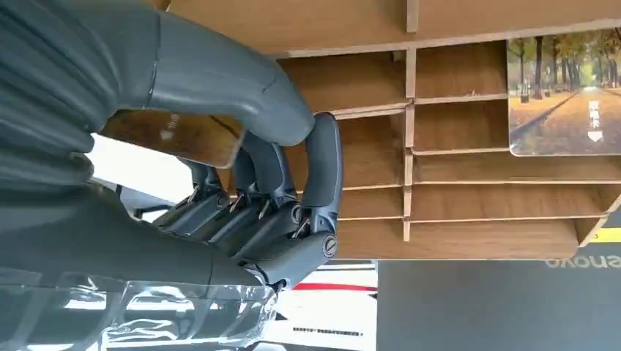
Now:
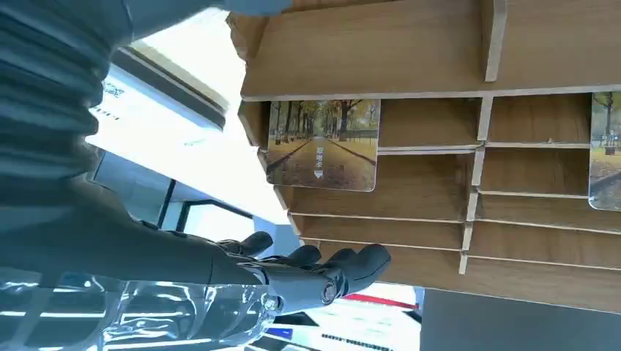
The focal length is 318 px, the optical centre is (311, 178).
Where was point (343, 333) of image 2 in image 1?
[312, 323]
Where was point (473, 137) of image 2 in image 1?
[402, 96]
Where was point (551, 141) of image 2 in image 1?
[473, 94]
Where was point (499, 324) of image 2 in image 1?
[448, 288]
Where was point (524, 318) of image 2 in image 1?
[470, 279]
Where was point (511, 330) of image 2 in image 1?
[459, 293]
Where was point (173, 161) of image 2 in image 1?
[108, 160]
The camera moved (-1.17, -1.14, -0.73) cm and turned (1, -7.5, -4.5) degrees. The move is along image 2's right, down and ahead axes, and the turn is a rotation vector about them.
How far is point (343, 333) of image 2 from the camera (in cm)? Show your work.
In image 1: (312, 323)
Lens distortion: small
With the camera's turn undone = (312, 323) rotated by (-1, 7.5, 4.5) degrees = (342, 332)
Parallax in x = 342 - 343 = -1 px, too small to triangulate
Depth: about 655.1 cm
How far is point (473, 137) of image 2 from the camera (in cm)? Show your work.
In image 1: (402, 96)
Lens distortion: small
With the camera's turn undone = (402, 96) rotated by (-1, 7.5, 4.5) degrees = (455, 107)
Parallax in y = 107 - 137 = -30 px
Pixels from centre = 107 - 178 = -71 px
Depth = (focal length * move down - pixels from centre * move ahead) / parallax = (318 * (-1.14) - (-71) * (-0.73)) / (-30) = (-362.52 - 51.83) / (-30) = -414.35 / (-30) = 13.8 cm
